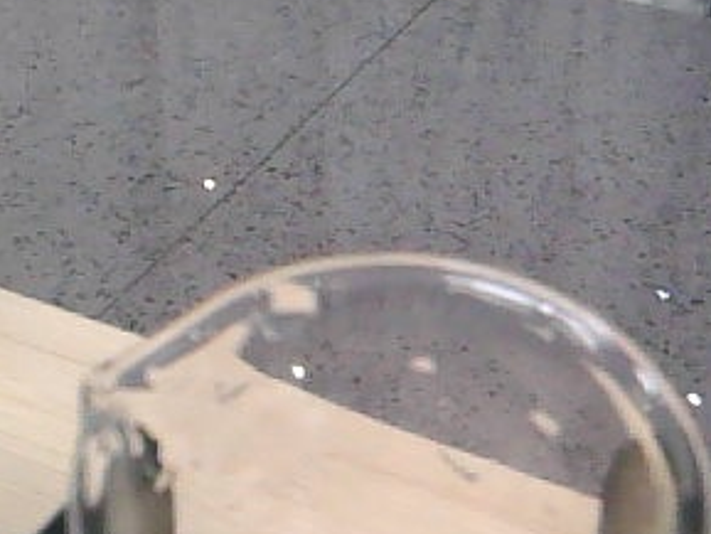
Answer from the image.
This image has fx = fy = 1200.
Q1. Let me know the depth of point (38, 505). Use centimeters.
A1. 29.2 centimeters

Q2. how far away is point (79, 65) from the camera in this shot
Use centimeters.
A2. 50.2 centimeters

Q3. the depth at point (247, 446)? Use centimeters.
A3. 11.5 centimeters

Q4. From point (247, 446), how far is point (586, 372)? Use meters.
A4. 0.033 meters

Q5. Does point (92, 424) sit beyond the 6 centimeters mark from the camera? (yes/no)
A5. Yes

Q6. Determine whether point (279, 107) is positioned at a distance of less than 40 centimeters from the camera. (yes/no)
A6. No

